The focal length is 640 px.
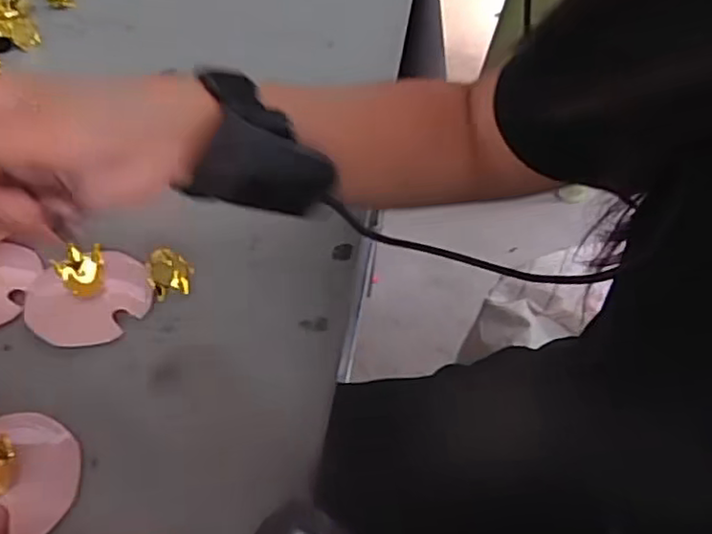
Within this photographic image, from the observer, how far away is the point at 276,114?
0.986ft

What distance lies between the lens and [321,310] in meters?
0.40

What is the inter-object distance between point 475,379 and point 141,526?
0.888ft

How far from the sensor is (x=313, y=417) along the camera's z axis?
357 millimetres

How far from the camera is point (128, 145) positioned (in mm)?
279

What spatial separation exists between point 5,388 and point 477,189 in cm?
30.0

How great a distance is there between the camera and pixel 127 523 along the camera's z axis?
0.30 meters

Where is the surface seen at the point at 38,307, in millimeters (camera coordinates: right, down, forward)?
(-196, 25, 384)

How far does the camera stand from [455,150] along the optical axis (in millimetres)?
364

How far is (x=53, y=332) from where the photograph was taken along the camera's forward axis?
0.38 metres

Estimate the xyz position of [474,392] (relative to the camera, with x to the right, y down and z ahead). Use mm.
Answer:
(86, 92, 473)

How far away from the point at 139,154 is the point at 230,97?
0.05m

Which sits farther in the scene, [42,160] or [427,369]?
[427,369]

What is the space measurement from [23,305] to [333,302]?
0.20m

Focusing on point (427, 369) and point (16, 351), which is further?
point (427, 369)

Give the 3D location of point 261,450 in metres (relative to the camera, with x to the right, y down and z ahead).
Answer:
(-0.051, 0.098, 0.340)

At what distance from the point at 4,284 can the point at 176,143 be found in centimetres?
19.3

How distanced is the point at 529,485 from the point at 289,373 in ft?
0.58

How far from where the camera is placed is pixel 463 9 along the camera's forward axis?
247.4cm

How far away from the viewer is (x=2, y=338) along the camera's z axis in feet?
1.23

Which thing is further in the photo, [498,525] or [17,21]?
[17,21]

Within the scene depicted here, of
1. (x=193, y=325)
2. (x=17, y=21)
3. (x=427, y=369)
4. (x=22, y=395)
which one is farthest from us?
(x=427, y=369)

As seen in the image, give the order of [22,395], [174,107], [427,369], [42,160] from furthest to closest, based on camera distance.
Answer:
[427,369], [22,395], [174,107], [42,160]
